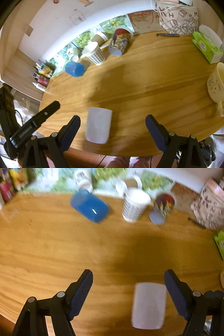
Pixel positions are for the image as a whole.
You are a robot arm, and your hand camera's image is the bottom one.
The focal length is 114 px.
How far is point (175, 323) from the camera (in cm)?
20.5
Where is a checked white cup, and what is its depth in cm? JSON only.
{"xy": [134, 204], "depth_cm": 28.1}
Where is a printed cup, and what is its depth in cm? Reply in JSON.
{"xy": [162, 207], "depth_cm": 33.0}
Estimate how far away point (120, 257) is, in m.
0.268
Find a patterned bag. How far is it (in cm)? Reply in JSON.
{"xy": [212, 208], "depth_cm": 38.2}
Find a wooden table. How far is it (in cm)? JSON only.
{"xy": [52, 236], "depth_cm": 24.7}
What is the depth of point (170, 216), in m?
0.418
